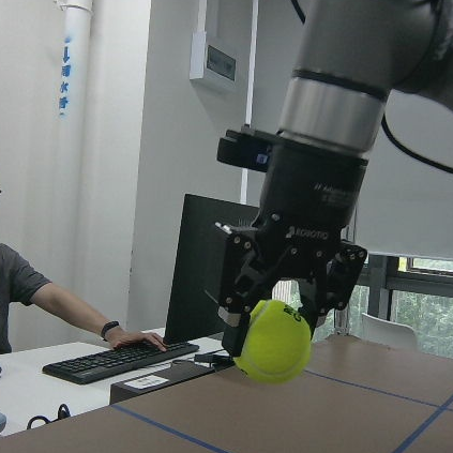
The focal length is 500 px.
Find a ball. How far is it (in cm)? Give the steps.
Location: (276, 349)
Edge pixels: (262, 381), (291, 308)
Apparent size = √((291 − 262)² + (381 − 308)²) = 79 px
Real size ≈ 6.5 cm
Distance = focal length × real size / apparent size = 500 × 6.5 / 79 = 41.1 cm
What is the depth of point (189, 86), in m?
2.607
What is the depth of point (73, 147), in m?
2.413
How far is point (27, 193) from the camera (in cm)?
243.3
